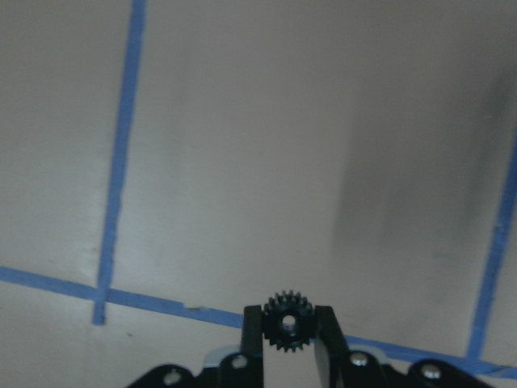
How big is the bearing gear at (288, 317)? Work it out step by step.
True span ≈ 2.1 cm
Endpoints: (288, 293), (288, 348)
Span in the image = 348 - 293 = 55 px
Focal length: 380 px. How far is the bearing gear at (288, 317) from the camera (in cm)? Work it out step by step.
Depth = focal length × true span / span in the image = 380 × 2.1 / 55 = 14.5 cm
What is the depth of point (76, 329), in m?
0.255
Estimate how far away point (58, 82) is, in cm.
23.6
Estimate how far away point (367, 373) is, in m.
0.107
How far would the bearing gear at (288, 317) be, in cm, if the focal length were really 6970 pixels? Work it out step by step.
Depth = focal length × true span / span in the image = 6970 × 2.1 / 55 = 266.1 cm
